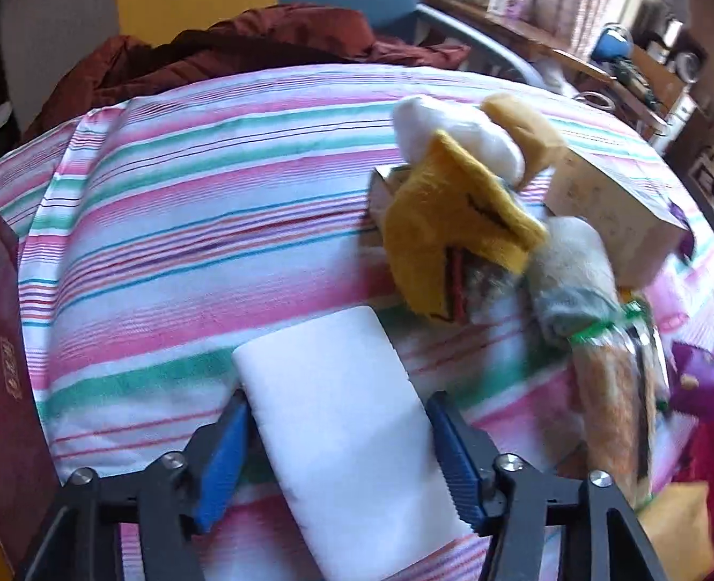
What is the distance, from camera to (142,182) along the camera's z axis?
17.6 centimetres

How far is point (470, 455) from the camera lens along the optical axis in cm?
7.7

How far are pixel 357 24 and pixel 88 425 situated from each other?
1.720 ft

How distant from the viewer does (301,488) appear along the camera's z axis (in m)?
0.089

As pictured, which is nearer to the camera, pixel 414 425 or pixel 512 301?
pixel 414 425

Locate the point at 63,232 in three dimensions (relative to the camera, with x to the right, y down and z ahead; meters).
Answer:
(-0.205, -0.045, 0.160)

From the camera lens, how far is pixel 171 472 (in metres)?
0.063

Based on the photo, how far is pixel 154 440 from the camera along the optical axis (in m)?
0.104

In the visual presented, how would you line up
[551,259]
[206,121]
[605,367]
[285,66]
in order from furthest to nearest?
1. [285,66]
2. [206,121]
3. [551,259]
4. [605,367]

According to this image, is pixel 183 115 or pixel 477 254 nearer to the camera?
pixel 477 254

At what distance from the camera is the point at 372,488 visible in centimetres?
9.1

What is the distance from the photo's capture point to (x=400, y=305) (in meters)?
0.153

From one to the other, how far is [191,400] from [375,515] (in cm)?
8.3

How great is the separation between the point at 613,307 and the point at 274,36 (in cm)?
45.9

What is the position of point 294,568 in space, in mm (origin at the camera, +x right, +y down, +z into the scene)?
(-21, 101, 87)

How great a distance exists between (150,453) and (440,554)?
0.400ft

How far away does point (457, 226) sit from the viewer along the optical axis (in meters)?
0.119

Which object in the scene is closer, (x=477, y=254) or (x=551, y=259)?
(x=477, y=254)

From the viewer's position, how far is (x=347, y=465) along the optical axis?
9.4cm

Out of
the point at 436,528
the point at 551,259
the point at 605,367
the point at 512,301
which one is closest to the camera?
the point at 436,528

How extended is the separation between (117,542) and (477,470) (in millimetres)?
95

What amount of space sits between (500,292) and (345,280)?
7.2 centimetres

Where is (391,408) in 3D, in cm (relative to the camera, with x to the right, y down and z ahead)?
(1.2, 4.0, 10.7)
